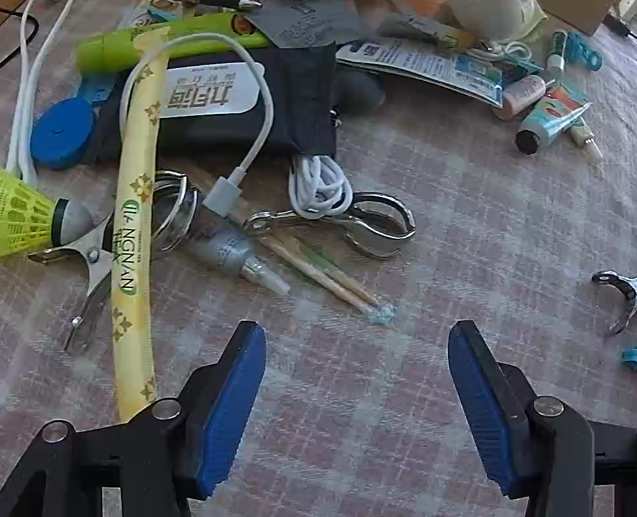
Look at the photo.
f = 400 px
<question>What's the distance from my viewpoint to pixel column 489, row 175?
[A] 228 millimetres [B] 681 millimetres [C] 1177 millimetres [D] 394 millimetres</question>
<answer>A</answer>
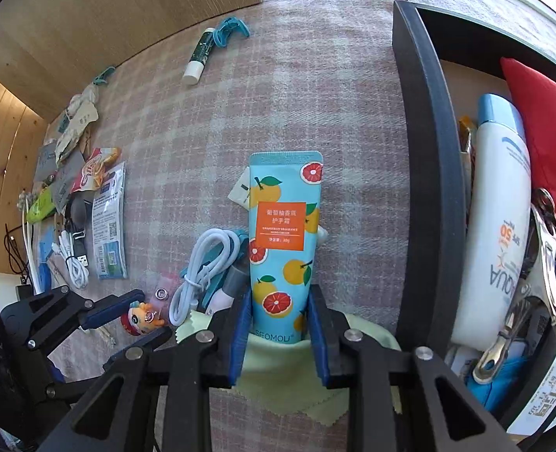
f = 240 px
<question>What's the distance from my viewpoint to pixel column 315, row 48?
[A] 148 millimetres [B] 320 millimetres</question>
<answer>A</answer>
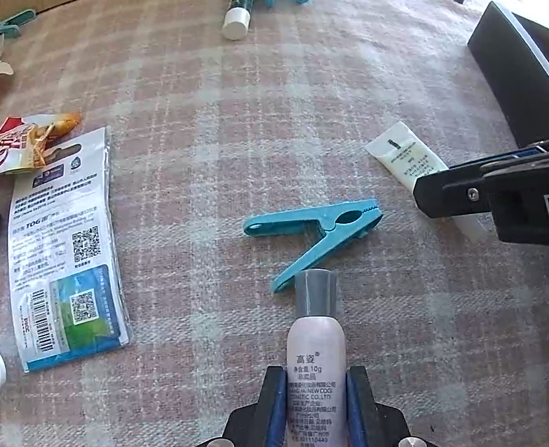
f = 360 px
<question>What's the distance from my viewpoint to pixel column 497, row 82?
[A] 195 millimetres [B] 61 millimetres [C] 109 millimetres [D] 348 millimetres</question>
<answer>A</answer>
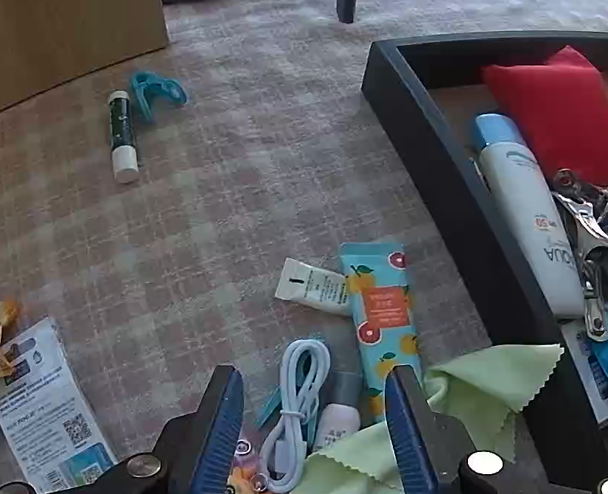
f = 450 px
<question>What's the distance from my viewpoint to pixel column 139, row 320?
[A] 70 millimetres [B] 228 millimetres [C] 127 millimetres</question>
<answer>B</answer>
